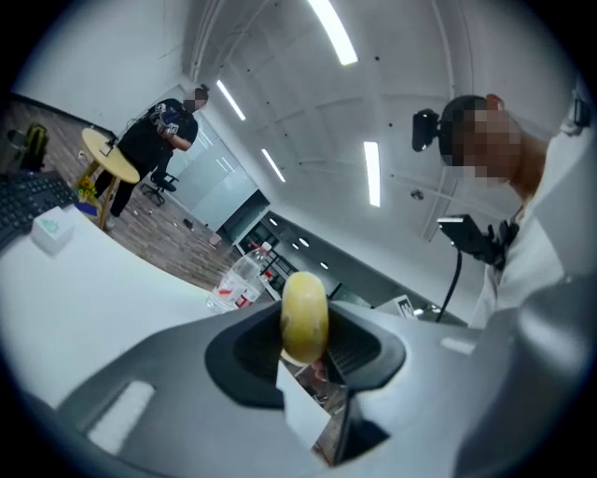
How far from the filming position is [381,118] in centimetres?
173.9

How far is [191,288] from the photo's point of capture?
0.417 m

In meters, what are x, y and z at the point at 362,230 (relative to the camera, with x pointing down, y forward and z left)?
(-0.087, 3.524, -1.670)

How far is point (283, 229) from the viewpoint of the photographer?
591.4cm

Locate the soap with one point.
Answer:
[305, 314]

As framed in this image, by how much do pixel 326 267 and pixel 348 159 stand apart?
15.486ft

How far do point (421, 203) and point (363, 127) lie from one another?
6.286ft

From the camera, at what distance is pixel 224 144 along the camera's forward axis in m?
3.730

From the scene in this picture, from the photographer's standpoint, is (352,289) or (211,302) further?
(352,289)

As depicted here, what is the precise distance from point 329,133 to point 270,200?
139.61 inches

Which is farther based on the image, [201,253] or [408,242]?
[408,242]

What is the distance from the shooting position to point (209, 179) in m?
3.892

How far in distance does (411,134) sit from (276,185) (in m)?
4.830

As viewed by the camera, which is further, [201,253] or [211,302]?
[201,253]

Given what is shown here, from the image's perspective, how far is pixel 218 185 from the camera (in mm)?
4162

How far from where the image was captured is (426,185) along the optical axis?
199.3 centimetres

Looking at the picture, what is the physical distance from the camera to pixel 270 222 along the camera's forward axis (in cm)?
581.9

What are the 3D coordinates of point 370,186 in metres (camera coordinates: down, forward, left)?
(-0.768, 2.079, -1.164)
